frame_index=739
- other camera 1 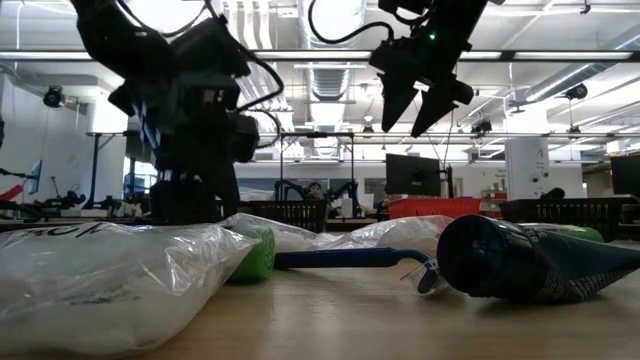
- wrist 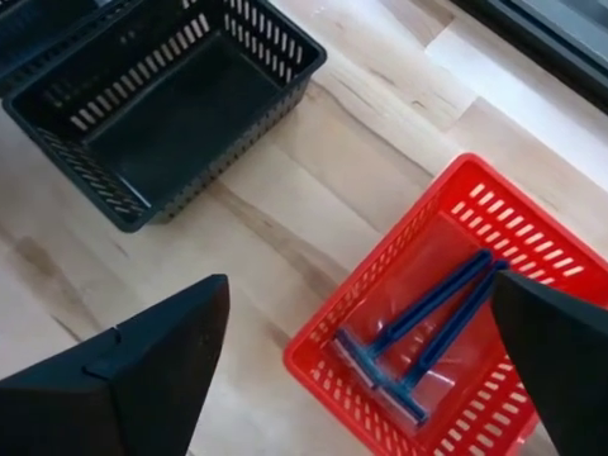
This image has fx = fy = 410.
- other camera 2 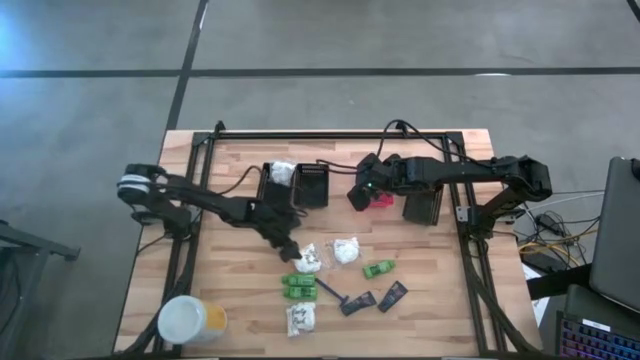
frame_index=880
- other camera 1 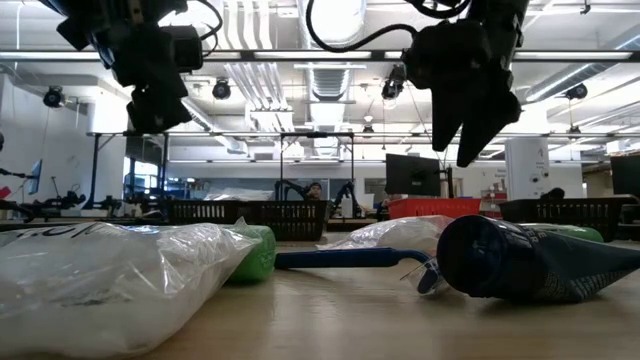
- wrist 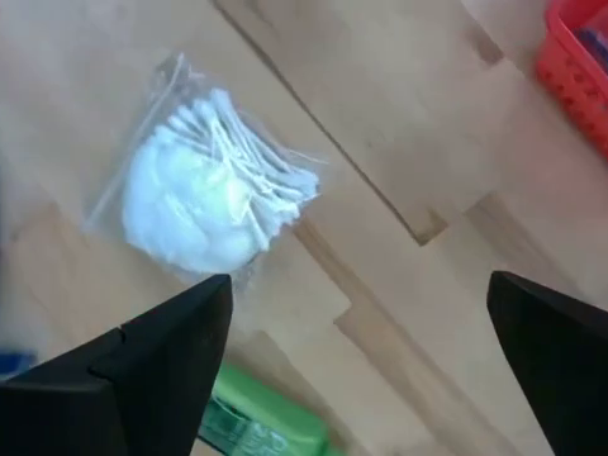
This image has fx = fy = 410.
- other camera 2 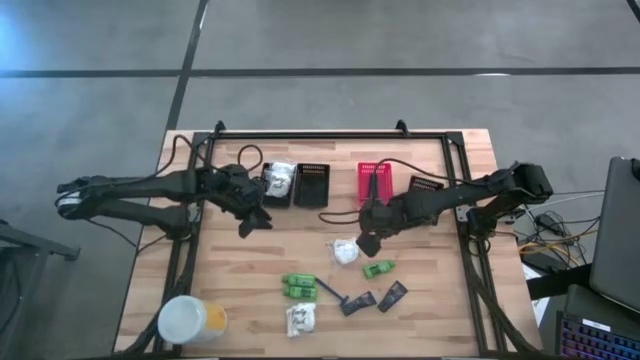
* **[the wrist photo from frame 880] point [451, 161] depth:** 19.1 cm
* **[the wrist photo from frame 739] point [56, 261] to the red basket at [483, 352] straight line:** 27.4 cm
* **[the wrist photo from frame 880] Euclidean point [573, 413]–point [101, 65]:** 24.2 cm
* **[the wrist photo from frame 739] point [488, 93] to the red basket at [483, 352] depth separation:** 4.8 cm
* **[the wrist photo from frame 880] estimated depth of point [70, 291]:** 22.8 cm
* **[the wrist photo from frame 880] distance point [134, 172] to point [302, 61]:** 9.5 cm
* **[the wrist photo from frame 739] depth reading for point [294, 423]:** 24.4 cm
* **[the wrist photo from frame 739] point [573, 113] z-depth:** 29.0 cm
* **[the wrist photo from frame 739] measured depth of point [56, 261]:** 27.1 cm
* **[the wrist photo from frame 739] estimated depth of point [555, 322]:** 8.4 cm
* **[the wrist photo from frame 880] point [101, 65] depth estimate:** 21.8 cm
